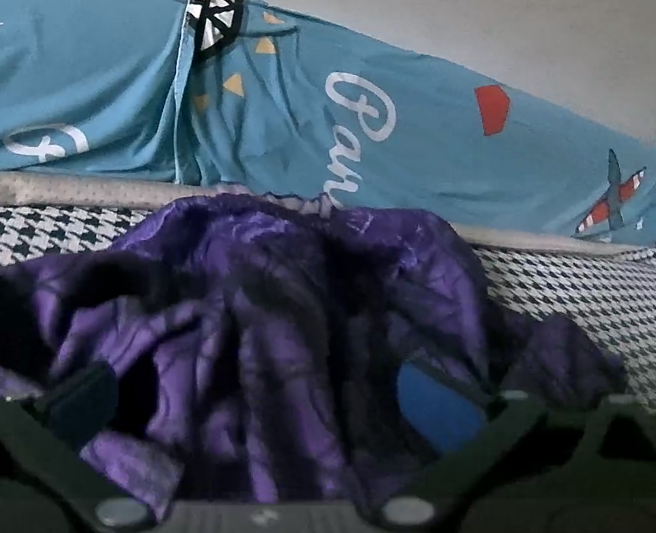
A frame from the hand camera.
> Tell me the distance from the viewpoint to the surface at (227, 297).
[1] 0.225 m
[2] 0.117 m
1
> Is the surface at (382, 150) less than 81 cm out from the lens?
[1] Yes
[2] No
1
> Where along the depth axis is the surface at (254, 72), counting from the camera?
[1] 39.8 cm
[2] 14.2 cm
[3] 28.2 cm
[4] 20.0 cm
1
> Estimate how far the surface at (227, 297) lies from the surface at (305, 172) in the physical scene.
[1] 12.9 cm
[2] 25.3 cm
2
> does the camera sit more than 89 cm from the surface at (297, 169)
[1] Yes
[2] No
2
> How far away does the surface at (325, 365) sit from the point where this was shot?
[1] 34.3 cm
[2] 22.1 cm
2
